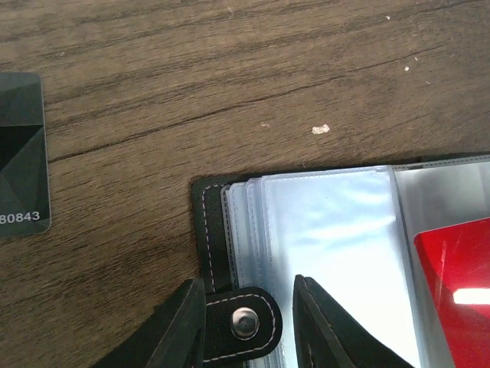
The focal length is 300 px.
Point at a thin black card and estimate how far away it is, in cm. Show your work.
Location: (19, 153)
Edge pixels: (25, 73), (25, 234)
Apparent size = 234 - 73 = 161 px
True size: about 5.4 cm
Depth = focal length * true size / apparent size = 300 * 5.4 / 161 = 10.1 cm
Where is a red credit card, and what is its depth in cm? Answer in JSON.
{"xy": [452, 284], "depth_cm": 10.2}
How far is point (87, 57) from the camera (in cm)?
10.6
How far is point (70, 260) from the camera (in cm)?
9.6
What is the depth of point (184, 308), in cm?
7.3
